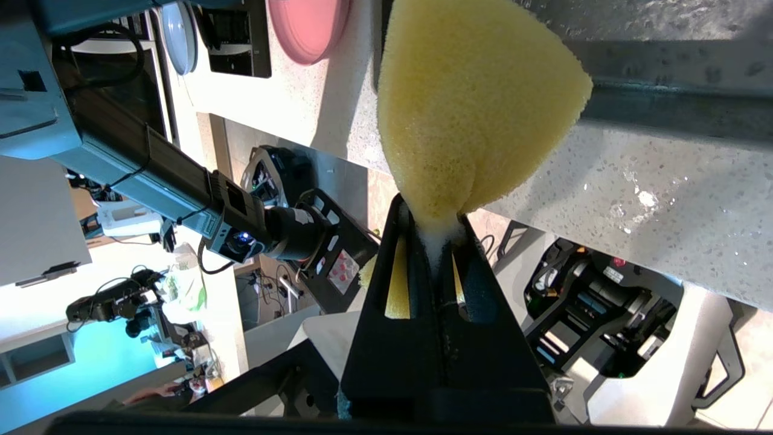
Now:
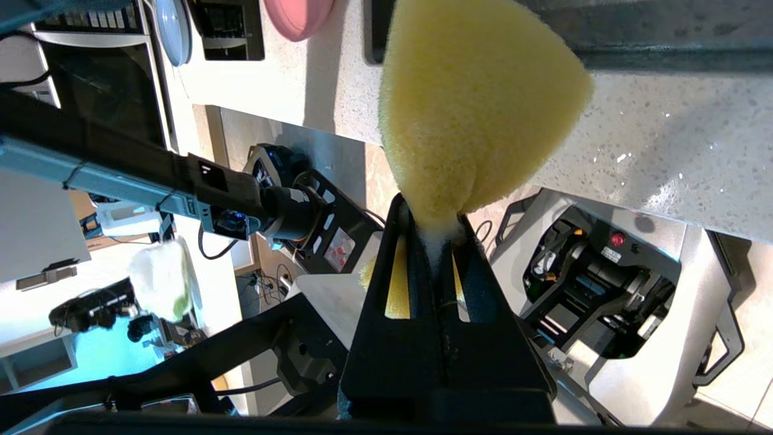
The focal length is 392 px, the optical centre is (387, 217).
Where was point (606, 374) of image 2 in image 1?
[605, 392]
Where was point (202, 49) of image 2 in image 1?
[208, 60]
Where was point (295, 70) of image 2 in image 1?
[302, 91]
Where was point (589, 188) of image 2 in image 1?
[599, 240]
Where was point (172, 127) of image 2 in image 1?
[175, 132]
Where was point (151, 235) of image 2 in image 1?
[151, 236]
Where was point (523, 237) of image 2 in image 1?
[525, 253]
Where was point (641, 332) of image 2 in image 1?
[641, 352]
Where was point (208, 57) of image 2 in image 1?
[213, 68]
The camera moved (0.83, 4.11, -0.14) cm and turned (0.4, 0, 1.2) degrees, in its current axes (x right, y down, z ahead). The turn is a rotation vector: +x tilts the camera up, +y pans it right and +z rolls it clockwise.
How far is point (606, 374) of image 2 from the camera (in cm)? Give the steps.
Match in image 1: (605, 392)
Lens distortion: small
Without the rotation = (605, 392) rotated by (-0.4, 0, -1.2) degrees = (609, 391)
Shift in y = 391 - 374 = 17 px
Pixels from centre = 391 - 217 = 174 px
Depth = (focal length * move down - pixels from centre * move ahead) / shift = (392 * 4.11 - 174 * (-0.14)) / 17 = (1611.12 - (-24.36)) / 17 = 1635.48 / 17 = 96.2 cm
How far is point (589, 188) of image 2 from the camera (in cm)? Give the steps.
Match in image 1: (599, 240)
Lens distortion: small
Without the rotation = (599, 240) rotated by (-0.4, 0, -1.2) degrees = (600, 238)
Shift in y = 238 - 188 = 50 px
Pixels from centre = 238 - 217 = 21 px
Depth = (focal length * move down - pixels from centre * move ahead) / shift = (392 * 4.11 - 21 * (-0.14)) / 50 = (1611.12 - (-2.94)) / 50 = 1614.06 / 50 = 32.3 cm
